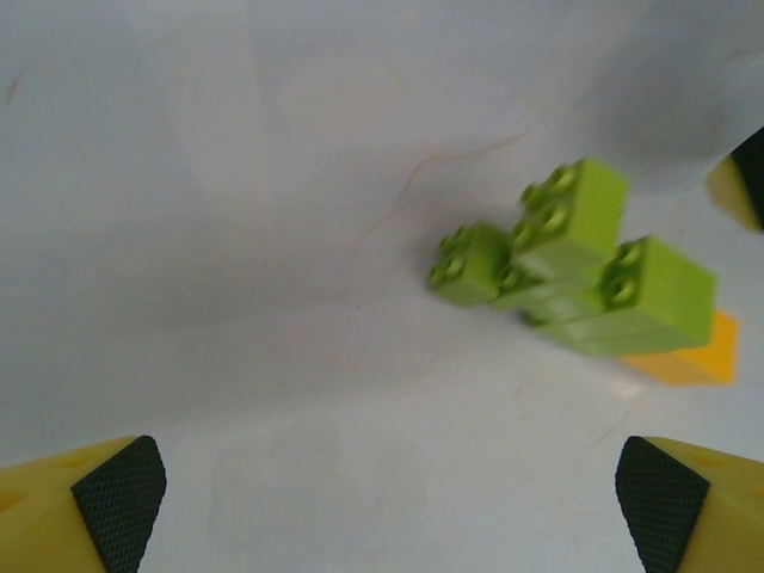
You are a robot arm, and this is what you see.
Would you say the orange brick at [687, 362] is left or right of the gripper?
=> Right.
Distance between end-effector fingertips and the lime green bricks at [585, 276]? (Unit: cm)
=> About 11.0 cm.
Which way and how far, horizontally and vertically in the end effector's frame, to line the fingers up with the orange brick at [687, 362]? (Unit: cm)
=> Right: 13.1 cm; down: 4.7 cm.
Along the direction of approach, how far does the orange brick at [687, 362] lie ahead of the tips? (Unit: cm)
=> About 10.1 cm.
